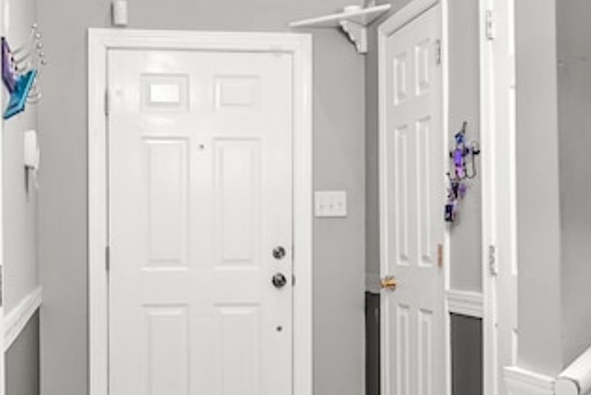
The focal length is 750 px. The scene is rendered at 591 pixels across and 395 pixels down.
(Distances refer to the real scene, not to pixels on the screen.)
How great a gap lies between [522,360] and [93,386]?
2502 millimetres

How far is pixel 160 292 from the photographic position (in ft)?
11.8

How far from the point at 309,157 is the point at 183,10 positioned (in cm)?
95

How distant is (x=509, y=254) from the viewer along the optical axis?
262 cm

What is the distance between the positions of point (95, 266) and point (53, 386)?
61cm

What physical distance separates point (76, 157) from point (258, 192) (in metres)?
0.91

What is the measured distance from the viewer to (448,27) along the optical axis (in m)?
3.00

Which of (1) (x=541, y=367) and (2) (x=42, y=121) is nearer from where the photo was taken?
(1) (x=541, y=367)

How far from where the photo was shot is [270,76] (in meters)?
3.78

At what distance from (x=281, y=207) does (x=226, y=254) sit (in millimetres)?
361

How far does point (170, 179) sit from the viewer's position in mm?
3621

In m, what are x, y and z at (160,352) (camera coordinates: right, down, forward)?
(-0.66, 0.76, 3.57)

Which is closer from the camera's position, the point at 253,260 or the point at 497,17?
the point at 497,17

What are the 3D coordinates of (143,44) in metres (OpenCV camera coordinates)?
(-0.74, -0.75, 3.60)

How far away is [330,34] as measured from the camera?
3.86 metres

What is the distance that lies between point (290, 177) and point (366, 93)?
567 millimetres

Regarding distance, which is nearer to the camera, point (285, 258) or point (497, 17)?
point (497, 17)

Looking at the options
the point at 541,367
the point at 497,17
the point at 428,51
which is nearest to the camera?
the point at 541,367

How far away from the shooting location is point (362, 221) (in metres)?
3.86

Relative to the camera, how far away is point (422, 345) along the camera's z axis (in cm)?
319

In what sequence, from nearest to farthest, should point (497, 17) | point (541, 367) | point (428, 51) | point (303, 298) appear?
point (541, 367) < point (497, 17) < point (428, 51) < point (303, 298)

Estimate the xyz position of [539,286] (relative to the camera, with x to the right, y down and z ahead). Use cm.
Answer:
(41, 16, 137)

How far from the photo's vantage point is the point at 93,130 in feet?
11.5
